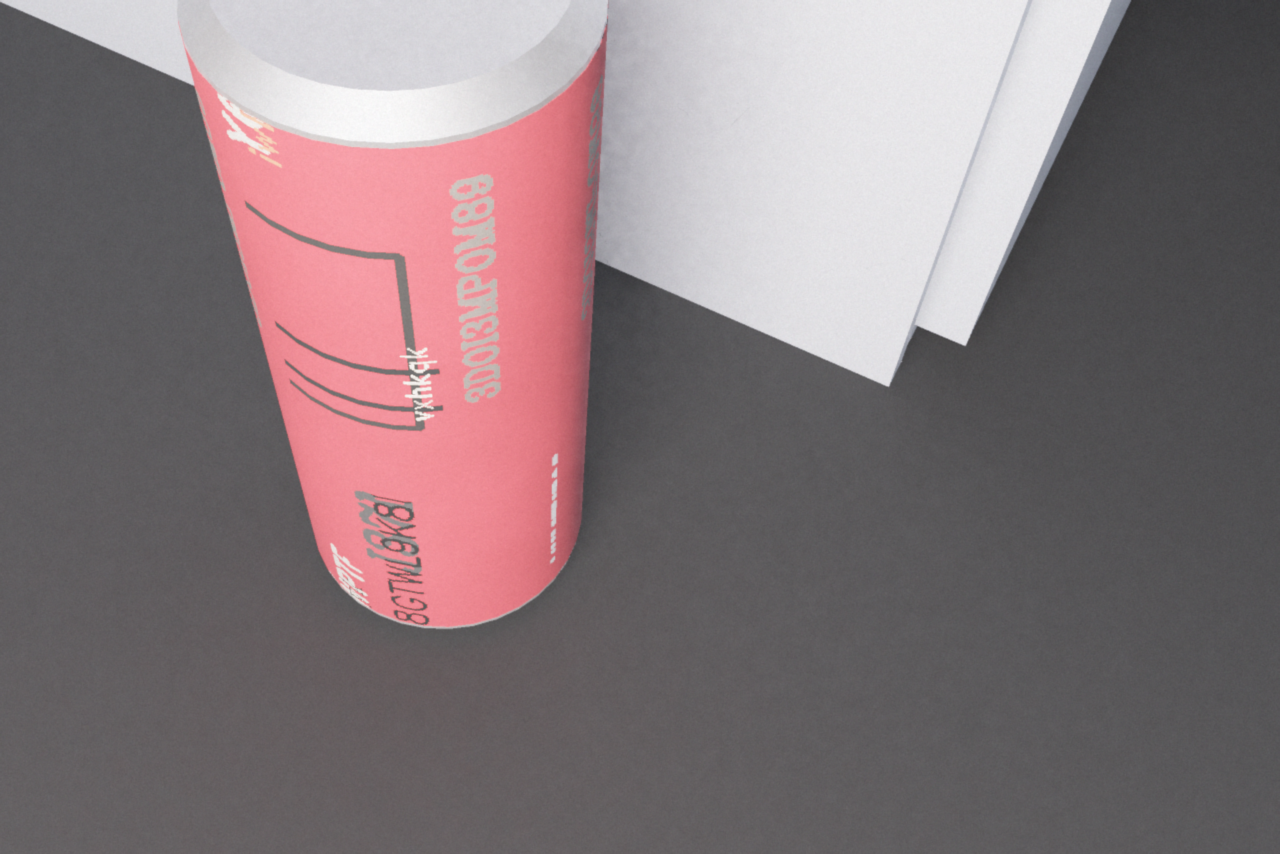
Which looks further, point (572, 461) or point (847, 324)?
point (847, 324)

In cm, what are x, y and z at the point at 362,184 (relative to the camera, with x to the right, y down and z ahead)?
(-3.3, -2.9, 16.3)

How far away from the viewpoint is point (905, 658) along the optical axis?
0.268 m

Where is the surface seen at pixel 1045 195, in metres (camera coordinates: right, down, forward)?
(0.100, -0.057, 0.341)

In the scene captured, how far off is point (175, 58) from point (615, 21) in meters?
0.134

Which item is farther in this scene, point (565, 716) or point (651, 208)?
point (651, 208)

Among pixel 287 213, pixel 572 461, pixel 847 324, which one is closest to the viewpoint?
pixel 287 213

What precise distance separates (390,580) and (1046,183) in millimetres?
196

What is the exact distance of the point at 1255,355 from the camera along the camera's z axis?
317 millimetres

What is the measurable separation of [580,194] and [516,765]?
0.377 ft

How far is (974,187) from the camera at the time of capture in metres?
0.267

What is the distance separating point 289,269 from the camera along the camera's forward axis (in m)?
0.181

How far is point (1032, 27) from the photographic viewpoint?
235 mm

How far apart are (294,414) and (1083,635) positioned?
0.521 ft

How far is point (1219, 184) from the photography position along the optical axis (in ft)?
1.139

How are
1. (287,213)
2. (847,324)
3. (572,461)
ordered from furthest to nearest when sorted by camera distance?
(847,324) → (572,461) → (287,213)

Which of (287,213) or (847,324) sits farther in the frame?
(847,324)

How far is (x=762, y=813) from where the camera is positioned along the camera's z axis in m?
0.249

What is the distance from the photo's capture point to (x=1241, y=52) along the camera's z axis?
1.235 feet

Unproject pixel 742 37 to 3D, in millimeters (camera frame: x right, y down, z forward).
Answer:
(19, -71, 251)

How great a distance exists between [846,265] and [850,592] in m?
0.067

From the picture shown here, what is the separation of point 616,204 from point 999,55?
0.325 feet

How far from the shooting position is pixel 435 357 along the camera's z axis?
191 mm
